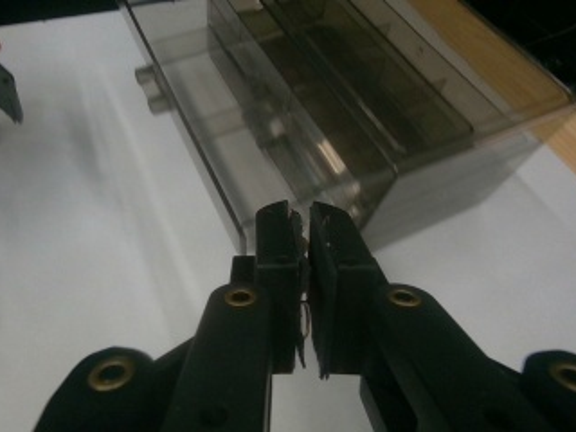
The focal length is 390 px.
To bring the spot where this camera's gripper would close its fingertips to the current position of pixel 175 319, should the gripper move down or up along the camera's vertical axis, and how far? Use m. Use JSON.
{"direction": "down", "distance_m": 0.057}

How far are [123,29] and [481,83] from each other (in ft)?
1.036

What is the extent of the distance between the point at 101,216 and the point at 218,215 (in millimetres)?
81

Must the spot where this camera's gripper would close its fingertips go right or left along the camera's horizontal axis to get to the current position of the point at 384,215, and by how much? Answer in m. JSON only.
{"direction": "right", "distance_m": 0.052}

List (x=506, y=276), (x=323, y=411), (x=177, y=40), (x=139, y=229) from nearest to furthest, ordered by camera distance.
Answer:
(x=323, y=411), (x=139, y=229), (x=506, y=276), (x=177, y=40)

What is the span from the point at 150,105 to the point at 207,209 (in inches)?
3.53

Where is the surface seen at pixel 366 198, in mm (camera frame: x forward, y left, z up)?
(196, -38, 8)

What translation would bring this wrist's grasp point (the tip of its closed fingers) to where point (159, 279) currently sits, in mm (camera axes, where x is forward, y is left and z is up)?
(134, 84, -35)

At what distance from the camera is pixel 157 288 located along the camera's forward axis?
24.3 cm

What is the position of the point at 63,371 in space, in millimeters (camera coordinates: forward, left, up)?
(211, 127, -88)

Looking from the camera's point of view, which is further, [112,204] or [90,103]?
[90,103]

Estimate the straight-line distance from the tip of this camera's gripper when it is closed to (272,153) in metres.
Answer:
0.201

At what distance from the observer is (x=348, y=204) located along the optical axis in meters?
0.203

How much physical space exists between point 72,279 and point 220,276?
0.093 metres

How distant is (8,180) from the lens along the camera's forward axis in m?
0.265

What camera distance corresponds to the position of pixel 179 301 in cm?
24.1

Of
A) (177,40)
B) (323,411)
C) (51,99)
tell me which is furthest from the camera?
(177,40)

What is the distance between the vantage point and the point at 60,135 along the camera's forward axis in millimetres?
291

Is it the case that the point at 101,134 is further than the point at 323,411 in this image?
Yes

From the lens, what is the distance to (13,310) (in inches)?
8.78

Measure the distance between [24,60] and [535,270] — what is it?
44.6 centimetres

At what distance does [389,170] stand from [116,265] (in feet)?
0.585

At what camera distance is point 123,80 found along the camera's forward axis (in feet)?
1.084

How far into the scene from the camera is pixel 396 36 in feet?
1.046

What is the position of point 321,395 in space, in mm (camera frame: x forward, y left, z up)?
(226, -19, -103)

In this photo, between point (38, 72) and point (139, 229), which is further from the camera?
point (38, 72)

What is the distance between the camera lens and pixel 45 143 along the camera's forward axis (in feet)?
0.939
